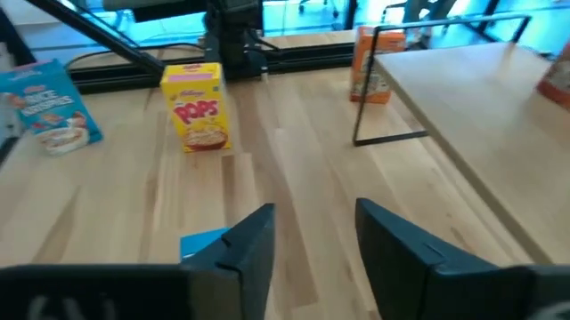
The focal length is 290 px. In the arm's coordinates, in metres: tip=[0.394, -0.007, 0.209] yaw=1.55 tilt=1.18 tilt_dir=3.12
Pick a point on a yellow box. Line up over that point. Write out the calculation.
Yellow box: at (192, 81)
Going straight down, the gripper lands: below the picture
Gap right in the picture ≈ -0.134 m
Gap up in the picture ≈ 0.263 m
Picture right, in the arm's axes = (cos(yaw), sin(yaw)) = (cos(1.55), sin(1.55)) = (0.021, 1.000)
Picture up, in the arm's axes = (-sin(yaw), cos(yaw)) = (-1.000, 0.021)
Move = gap right × picture right + gap up × picture up = -0.134 × (0.021, 1.000) + 0.263 × (-1.000, 0.021) = (-0.266, -0.128) m
New position = tip + move = (0.394, -0.007) + (-0.266, -0.128) = (0.128, -0.135) m
Length of the move = √((-0.266)² + (-0.128)²) = 0.295 m
Lined up before the move (within 0.02 m)? 0.295 ≥ 0.02, so no
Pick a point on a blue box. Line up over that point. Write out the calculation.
Blue box: at (197, 241)
Going straight down, the gripper lands: below the picture
Gap right in the picture ≈ -0.078 m
Gap up in the picture ≈ 0.042 m
Picture right, in the arm's axes = (cos(yaw), sin(yaw)) = (cos(1.55), sin(1.55)) = (0.021, 1.000)
Picture up, in the arm's axes = (-sin(yaw), cos(yaw)) = (-1.000, 0.021)
Move = gap right × picture right + gap up × picture up = -0.078 × (0.021, 1.000) + 0.042 × (-1.000, 0.021) = (-0.044, -0.077) m
New position = tip + move = (0.394, -0.007) + (-0.044, -0.077) = (0.350, -0.084) m
Length of the move = √((-0.044)² + (-0.077)²) = 0.089 m
Lined up before the move (within 0.02 m)? 0.089 ≥ 0.02, so no
